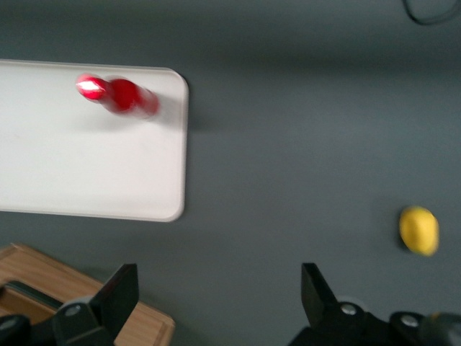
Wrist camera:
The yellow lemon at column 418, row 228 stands 49 mm high.
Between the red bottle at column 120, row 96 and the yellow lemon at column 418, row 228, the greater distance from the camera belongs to the yellow lemon.
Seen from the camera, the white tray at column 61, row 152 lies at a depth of 504 mm.
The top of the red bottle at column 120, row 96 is 164 mm above the table.
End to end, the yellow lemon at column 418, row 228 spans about 84 mm.
